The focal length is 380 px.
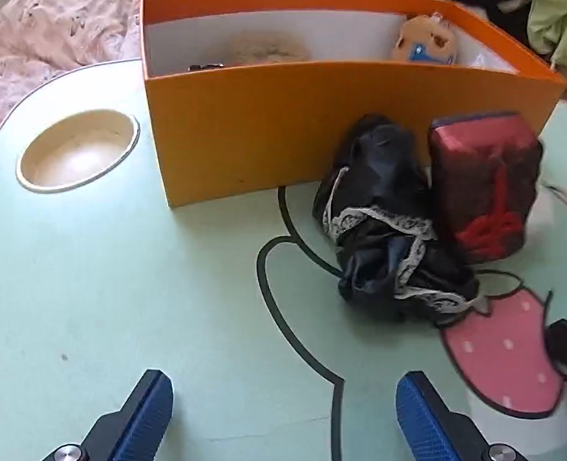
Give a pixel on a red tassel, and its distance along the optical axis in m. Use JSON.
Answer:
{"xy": [500, 227], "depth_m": 0.149}

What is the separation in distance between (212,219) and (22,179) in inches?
5.21

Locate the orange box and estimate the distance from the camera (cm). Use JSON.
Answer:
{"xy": [347, 122], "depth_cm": 17.8}

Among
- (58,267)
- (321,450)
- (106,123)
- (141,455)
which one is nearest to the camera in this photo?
(141,455)

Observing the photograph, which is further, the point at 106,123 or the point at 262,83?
the point at 106,123

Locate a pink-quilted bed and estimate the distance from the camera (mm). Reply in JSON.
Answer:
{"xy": [35, 29], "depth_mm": 581}

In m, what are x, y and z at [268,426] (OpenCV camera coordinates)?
(-0.006, 0.069, 0.122)

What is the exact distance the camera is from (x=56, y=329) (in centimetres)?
13.8

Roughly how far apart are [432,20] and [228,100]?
20.5 centimetres

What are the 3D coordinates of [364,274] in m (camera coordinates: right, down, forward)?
(0.031, 0.016, 0.141)

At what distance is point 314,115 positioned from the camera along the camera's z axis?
170 mm

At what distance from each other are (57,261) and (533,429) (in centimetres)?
23.5

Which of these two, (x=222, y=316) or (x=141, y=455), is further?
(x=222, y=316)

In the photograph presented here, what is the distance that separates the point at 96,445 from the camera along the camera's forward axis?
0.233 feet

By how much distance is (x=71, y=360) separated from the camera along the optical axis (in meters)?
0.13

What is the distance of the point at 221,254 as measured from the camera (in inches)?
6.80

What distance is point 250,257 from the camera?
6.79 inches

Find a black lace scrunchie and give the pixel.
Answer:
(387,241)

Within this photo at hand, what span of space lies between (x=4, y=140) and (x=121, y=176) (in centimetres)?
13.1

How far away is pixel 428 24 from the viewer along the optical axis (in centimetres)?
25.0

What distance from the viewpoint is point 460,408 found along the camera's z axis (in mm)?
130
